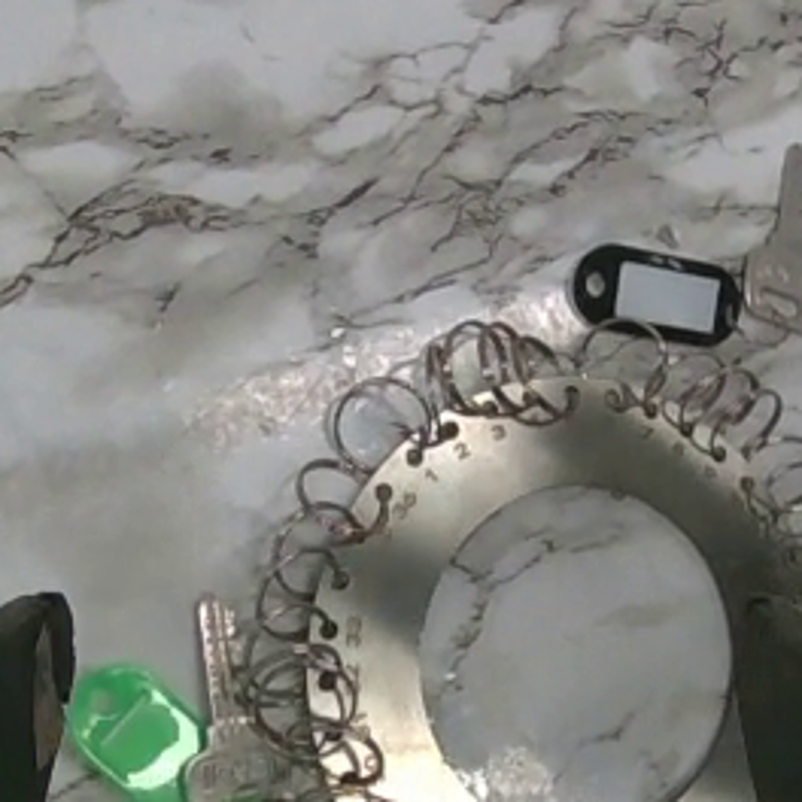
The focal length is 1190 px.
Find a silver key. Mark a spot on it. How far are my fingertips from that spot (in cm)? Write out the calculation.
Where the fingertips would meet: at (397, 626), depth ≈ 14.9 cm
Silver key: at (782, 277), depth ≈ 32.7 cm
Forward = object depth - fingertip depth = 32.7 - 14.9 = 17.8 cm
Right of the fingertips ≈ 9.8 cm
Down from the fingertips ≈ -7.3 cm
Straight-line distance = √(forward² + right² + down²) = √(17.8² + 9.8² + (-7.3)²) = 21.6 cm
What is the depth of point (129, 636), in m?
0.257
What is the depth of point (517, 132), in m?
0.303
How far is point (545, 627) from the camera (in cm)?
29.3
